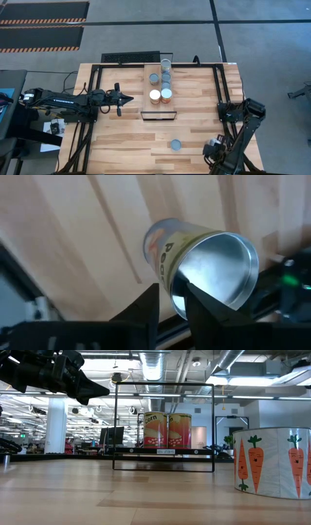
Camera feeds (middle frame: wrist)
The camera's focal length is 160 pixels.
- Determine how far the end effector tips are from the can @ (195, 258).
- The gap is 2.7 cm.
